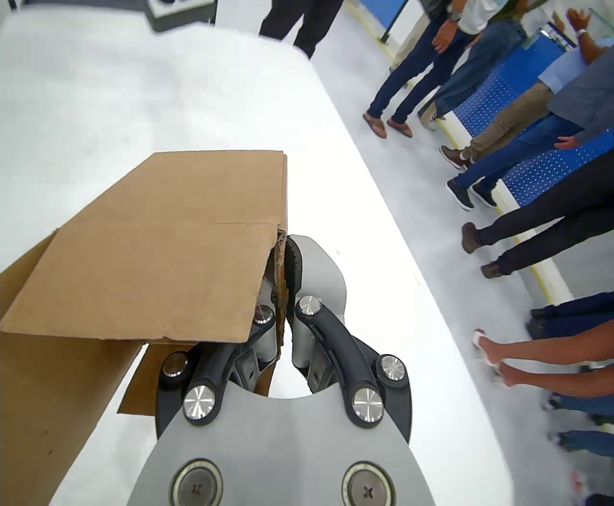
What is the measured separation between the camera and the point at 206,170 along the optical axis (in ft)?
0.381

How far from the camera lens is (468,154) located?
1.956m

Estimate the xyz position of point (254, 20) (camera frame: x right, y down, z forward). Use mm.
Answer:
(-348, -1897, 1832)

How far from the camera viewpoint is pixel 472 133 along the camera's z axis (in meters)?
2.292

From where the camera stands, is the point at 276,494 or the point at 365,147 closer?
the point at 276,494

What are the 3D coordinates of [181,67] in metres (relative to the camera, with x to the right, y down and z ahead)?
(-0.200, -0.314, 0.390)

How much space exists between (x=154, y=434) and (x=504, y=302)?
212.4 cm

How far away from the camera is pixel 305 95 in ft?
1.600

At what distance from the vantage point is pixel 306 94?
0.492 metres

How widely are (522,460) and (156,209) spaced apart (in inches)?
81.06

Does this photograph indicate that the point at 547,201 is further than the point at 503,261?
No

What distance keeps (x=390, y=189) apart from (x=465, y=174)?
0.706 metres

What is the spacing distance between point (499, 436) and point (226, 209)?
6.044 feet

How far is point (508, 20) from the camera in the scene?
1395 millimetres

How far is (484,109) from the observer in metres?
2.139

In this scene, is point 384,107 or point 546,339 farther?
point 384,107

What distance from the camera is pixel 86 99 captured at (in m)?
0.298
